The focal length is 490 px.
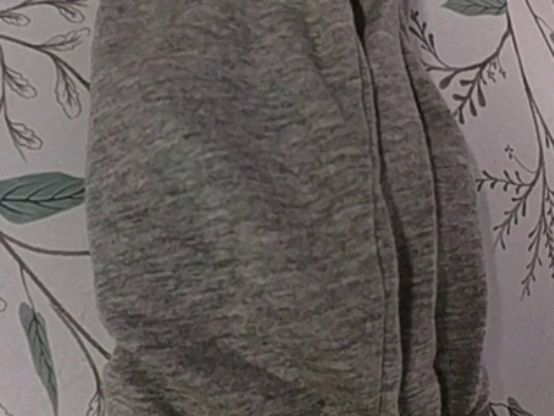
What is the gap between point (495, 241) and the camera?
0.150m

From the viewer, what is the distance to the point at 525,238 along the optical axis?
0.153m

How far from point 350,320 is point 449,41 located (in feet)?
0.381

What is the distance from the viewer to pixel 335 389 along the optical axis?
0.344 feet

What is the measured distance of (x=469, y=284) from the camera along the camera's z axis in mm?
122

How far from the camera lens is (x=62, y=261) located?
120 mm

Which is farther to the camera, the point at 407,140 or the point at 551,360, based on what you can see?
the point at 551,360

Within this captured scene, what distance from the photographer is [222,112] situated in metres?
0.112

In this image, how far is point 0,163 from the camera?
0.399ft

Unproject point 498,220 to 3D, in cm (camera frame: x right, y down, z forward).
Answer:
(7.4, 0.4, 15.2)

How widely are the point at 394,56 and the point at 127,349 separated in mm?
102

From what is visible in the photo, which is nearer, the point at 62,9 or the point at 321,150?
the point at 321,150

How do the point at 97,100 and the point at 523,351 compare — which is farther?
the point at 523,351

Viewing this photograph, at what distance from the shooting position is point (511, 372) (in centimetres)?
14.0

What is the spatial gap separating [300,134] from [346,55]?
0.026m

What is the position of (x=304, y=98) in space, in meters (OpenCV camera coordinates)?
(0.006, -0.026, 0.116)

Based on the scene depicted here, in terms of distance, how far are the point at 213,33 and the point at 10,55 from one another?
6.6cm

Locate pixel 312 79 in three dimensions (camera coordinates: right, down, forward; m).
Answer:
(0.008, -0.031, 0.117)

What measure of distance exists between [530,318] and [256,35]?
0.407 ft

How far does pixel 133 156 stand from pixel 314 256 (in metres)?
0.047

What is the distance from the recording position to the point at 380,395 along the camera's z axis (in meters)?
0.104
